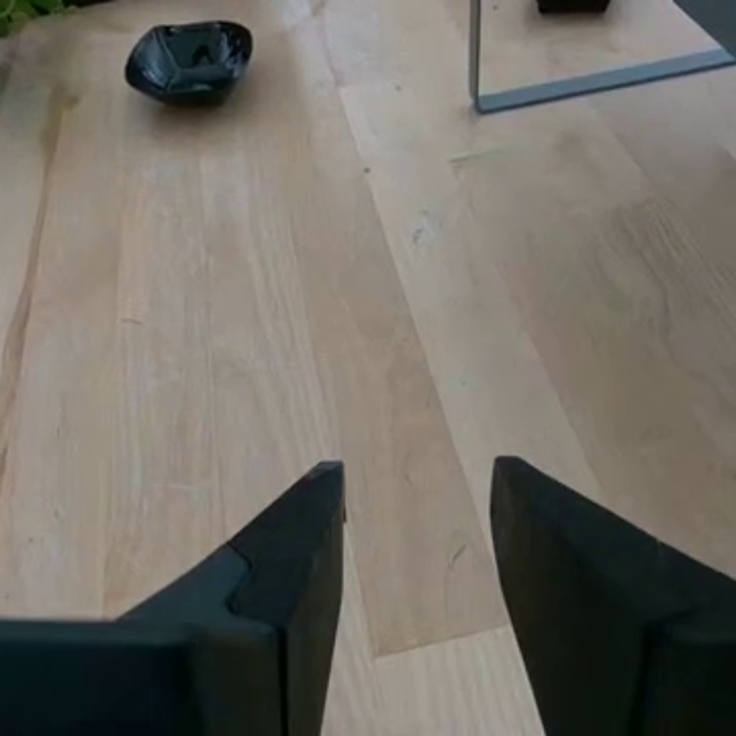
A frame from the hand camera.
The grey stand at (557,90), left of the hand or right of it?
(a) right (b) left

(a)

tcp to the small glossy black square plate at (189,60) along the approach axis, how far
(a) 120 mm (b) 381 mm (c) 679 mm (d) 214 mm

(b)

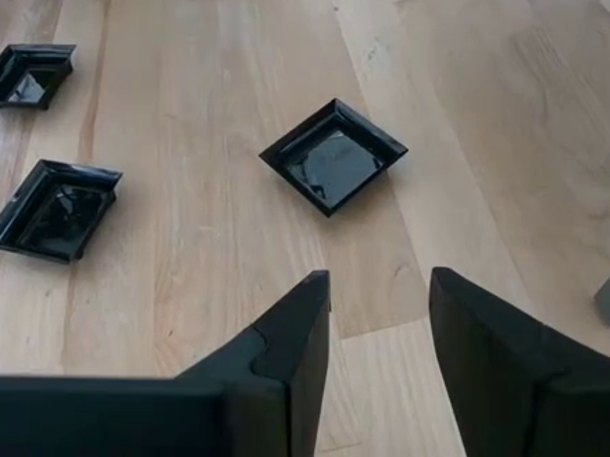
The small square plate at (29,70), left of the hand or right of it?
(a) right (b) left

(b)

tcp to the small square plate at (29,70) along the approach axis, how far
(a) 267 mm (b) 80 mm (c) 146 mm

(a)

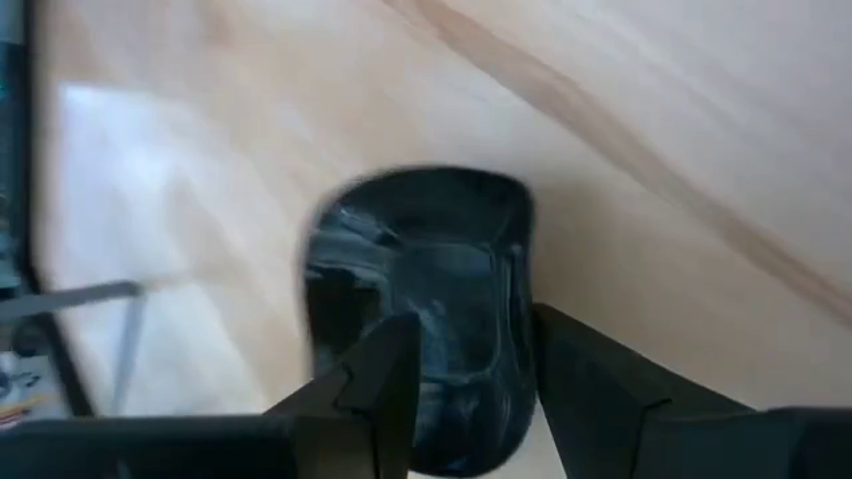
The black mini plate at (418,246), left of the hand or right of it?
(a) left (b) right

(a)

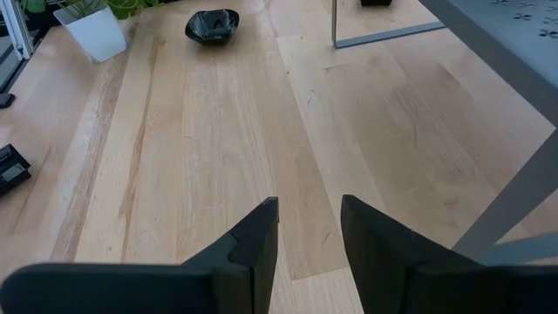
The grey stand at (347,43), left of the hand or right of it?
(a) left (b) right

(b)

